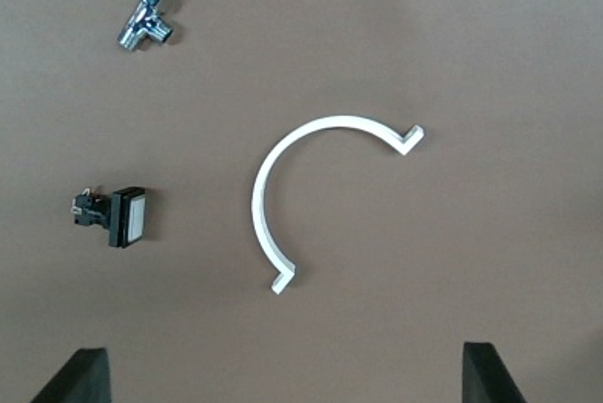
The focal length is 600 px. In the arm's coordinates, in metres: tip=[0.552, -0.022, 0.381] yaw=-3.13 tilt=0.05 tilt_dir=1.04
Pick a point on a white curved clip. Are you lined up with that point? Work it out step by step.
White curved clip: pixel (403, 144)
Where the gripper would land: (327, 145)
Offset right in the picture ≈ 0.068 m
Offset up in the picture ≈ 0.001 m
Picture right, in the arm's axes = (cos(yaw), sin(yaw)) = (cos(-3.13), sin(-3.13)) = (-1.000, -0.012)
Picture up, in the arm's axes = (-sin(yaw), cos(yaw)) = (0.012, -1.000)
Move = offset right × picture right + offset up × picture up = 0.068 × (-1.000, -0.012) + 0.001 × (0.012, -1.000) = (-0.068, -0.002) m
New position = tip + move = (0.552, -0.022) + (-0.068, -0.002) = (0.484, -0.024) m
Distance to move = √((-0.068)² + (-0.002)²) = 0.068 m
Lined up (within 0.02 m)? 0.068 ≥ 0.02, so no
